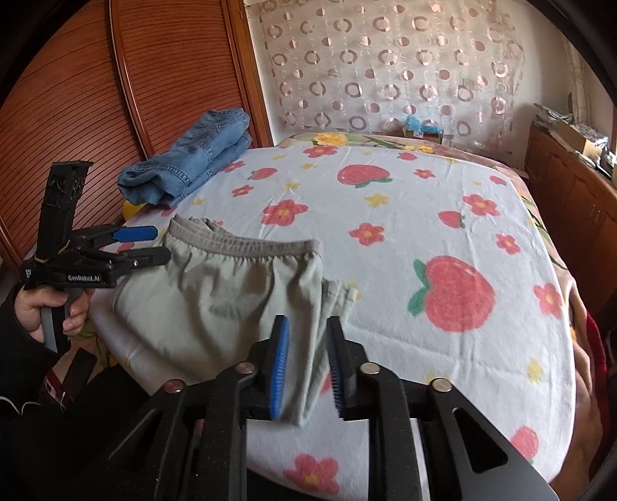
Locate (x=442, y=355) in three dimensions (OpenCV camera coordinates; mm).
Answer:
(88, 59, 131)

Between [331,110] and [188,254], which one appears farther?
[331,110]

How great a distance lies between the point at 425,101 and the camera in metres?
1.365

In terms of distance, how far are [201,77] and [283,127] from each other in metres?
1.165

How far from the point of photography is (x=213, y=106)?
3.218 ft

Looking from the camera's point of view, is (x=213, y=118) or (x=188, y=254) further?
(x=213, y=118)

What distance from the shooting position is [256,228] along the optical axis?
0.853 ft

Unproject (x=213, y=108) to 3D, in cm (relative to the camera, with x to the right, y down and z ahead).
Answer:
(-46.4, -77.0, 97.7)

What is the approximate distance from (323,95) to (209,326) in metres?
2.020

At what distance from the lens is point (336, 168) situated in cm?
33.5

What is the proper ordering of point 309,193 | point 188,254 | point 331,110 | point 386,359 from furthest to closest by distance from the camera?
point 331,110
point 309,193
point 188,254
point 386,359

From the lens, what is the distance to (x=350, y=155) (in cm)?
36.6

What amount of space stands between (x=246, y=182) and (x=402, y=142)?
1.063 metres

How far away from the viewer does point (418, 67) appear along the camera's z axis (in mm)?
1192

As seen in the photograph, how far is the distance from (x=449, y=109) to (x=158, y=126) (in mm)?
1867

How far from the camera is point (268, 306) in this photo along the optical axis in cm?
16.2

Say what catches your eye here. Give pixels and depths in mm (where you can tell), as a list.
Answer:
- strawberry-print sheet (424,231): 213 mm
- slatted wardrobe (116,96)

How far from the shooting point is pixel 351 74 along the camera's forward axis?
1.417m
